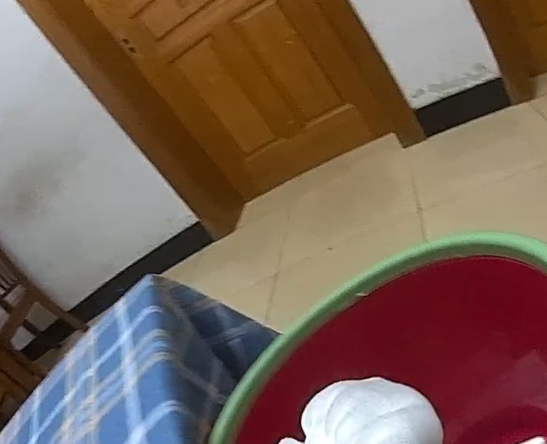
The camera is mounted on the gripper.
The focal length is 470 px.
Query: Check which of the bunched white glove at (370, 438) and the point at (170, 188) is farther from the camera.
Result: point at (170, 188)
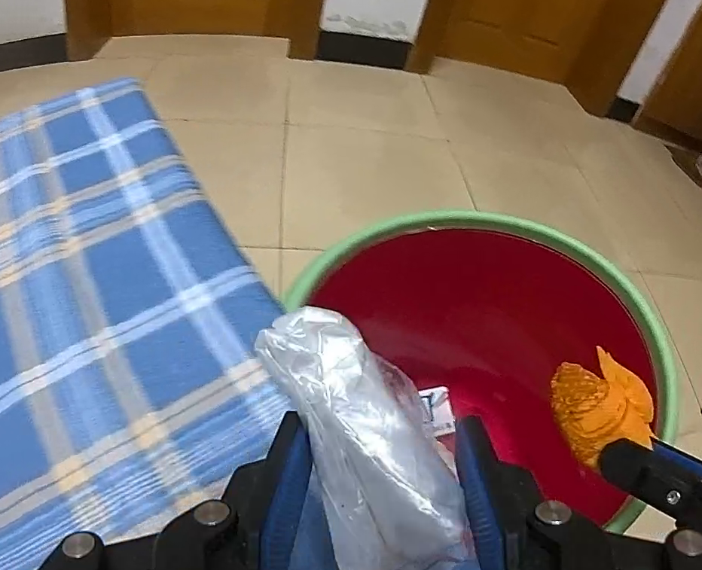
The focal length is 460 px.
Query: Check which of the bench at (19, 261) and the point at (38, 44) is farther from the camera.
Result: point at (38, 44)
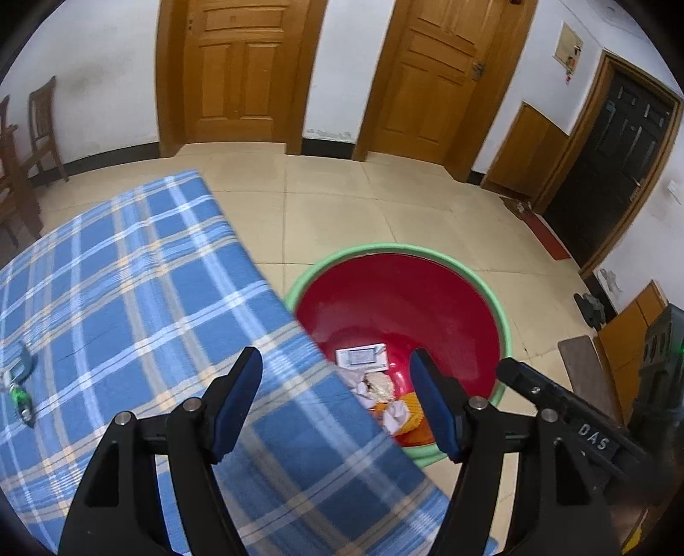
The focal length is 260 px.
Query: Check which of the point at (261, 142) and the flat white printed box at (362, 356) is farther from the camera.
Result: point at (261, 142)
